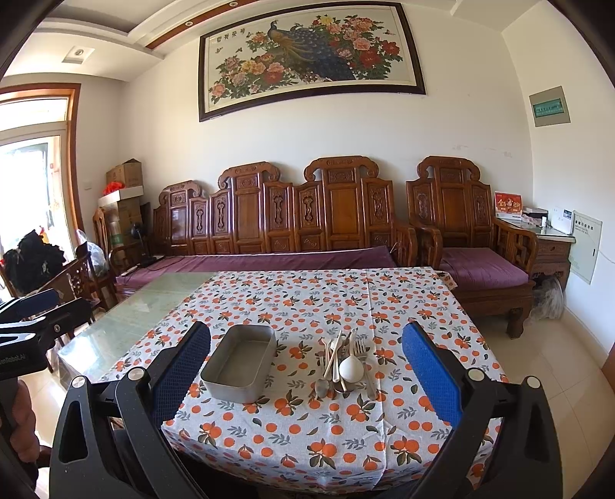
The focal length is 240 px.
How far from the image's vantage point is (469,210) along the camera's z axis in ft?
4.555

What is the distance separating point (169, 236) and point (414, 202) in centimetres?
207.5

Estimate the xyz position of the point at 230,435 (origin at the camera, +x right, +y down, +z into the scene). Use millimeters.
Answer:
(-135, 317, 322)

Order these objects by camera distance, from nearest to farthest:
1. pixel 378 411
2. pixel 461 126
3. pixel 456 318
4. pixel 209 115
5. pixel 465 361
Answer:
pixel 378 411 < pixel 465 361 < pixel 456 318 < pixel 461 126 < pixel 209 115

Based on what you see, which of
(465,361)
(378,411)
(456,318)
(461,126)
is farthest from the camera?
(461,126)

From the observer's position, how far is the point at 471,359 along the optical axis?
0.416 m

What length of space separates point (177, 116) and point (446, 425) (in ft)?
8.422

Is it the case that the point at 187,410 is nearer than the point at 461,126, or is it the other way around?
the point at 187,410

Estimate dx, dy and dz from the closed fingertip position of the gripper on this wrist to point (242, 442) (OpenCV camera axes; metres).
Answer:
(-0.112, 0.282, 0.180)

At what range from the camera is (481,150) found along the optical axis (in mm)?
1304

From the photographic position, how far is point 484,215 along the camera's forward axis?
1.358 metres

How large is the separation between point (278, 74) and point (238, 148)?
0.689 m

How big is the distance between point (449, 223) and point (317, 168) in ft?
3.340

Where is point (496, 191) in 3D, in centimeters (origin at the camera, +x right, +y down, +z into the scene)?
(149.9, -53.5, 136.3)

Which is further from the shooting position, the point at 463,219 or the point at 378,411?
the point at 463,219

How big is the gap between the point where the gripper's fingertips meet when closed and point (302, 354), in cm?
45.3

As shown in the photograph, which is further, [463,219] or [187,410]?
[463,219]

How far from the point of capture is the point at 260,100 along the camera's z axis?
1.504 m

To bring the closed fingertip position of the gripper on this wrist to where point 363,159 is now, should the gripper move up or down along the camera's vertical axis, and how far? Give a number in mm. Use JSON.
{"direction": "up", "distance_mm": 727}

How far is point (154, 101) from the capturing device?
163.0 centimetres

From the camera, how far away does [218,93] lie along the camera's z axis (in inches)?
59.83

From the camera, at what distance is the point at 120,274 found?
59.55 inches

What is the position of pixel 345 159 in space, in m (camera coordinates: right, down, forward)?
(0.274, -0.692, 1.528)

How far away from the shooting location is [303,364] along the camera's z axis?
503 mm

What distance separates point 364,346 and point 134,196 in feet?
7.479

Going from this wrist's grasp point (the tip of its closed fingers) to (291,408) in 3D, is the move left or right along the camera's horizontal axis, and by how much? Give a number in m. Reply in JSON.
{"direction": "left", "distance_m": 0.028}

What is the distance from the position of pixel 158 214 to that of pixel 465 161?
2664 millimetres
